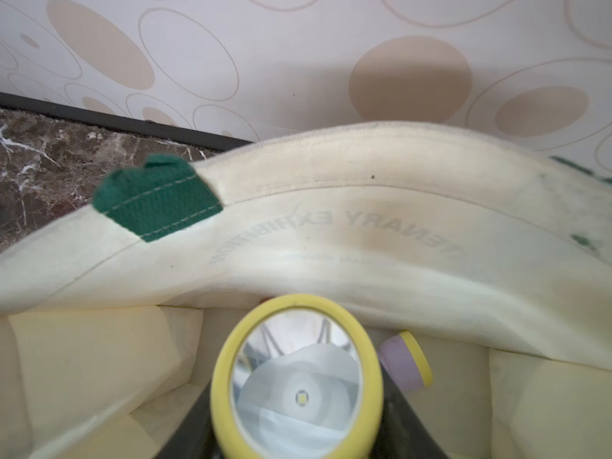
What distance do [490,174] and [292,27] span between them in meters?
0.189

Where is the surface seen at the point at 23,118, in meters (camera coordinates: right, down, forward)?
(-0.450, -0.165, 0.397)

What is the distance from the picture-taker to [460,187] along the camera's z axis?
0.110 metres

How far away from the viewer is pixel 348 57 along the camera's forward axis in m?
0.218

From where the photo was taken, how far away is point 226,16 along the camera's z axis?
0.696 feet

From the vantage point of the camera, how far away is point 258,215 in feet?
0.445

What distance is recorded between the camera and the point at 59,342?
119 mm

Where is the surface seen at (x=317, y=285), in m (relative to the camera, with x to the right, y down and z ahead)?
(0.010, 0.045, 0.224)

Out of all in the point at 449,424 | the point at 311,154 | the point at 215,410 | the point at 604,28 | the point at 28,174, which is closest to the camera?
the point at 215,410

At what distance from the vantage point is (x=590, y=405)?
0.141 metres

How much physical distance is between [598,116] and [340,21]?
0.217 meters

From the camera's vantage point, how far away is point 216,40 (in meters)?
0.237

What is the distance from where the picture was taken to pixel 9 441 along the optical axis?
0.091 metres

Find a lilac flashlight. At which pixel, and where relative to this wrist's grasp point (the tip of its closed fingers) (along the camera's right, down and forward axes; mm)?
[298,377], offset (-1, -9, -18)

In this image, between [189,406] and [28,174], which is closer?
[189,406]

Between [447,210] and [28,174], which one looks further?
[28,174]

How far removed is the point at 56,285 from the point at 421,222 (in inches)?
6.66

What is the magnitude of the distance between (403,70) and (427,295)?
0.568 feet
